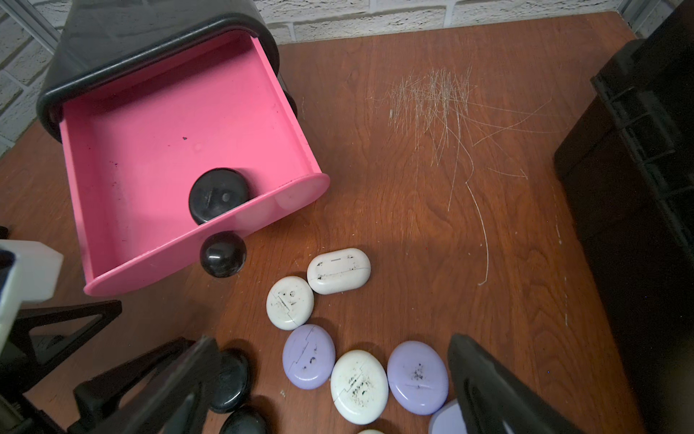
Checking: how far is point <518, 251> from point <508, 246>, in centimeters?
About 1.0 centimeters apart.
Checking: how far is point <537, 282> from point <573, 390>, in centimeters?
About 8.2 centimeters apart.
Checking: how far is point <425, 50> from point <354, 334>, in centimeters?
About 44.2 centimeters apart.
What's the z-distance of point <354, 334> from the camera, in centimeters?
Close to 24.1 centimeters.
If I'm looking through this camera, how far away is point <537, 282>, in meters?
Point <537, 282> sits about 0.237 meters away.
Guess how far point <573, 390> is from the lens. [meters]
Its depth is about 0.198 meters.
